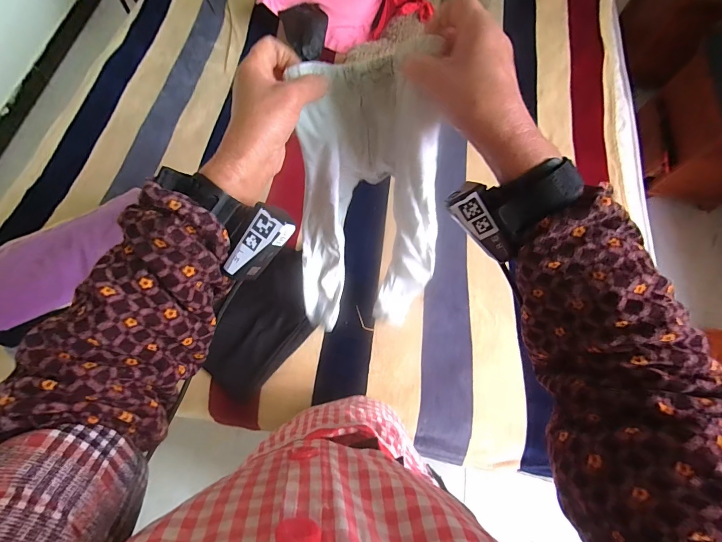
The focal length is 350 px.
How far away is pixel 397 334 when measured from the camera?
2.763 ft

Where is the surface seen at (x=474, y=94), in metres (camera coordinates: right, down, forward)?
(0.078, -0.121, 0.239)

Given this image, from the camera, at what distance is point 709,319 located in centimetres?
154.2

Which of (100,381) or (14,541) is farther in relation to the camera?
(100,381)

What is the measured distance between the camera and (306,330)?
837mm

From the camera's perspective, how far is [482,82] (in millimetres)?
237

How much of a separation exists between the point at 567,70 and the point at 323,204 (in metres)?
1.227

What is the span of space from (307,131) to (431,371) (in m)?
0.675

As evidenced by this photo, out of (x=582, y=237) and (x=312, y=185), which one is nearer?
(x=582, y=237)

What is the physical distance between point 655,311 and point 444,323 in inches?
25.56

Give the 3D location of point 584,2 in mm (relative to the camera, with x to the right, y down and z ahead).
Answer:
(836, -1004, 1299)

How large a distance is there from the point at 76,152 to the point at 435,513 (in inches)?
50.38

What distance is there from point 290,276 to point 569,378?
0.663 meters

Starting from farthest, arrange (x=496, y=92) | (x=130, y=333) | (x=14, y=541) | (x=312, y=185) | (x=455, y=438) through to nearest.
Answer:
(x=455, y=438) → (x=312, y=185) → (x=130, y=333) → (x=496, y=92) → (x=14, y=541)

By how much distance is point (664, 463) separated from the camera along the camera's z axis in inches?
7.93

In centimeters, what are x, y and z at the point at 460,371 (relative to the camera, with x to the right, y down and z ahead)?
(23.8, 24.1, 82.7)

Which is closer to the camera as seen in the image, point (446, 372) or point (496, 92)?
point (496, 92)

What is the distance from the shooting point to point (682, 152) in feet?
4.543

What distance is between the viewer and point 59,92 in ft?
5.599

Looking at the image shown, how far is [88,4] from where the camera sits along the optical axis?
175.7 centimetres

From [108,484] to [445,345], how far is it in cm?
73.6

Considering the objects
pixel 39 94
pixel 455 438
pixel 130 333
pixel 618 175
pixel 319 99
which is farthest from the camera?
pixel 39 94

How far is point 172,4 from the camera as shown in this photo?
1236 millimetres
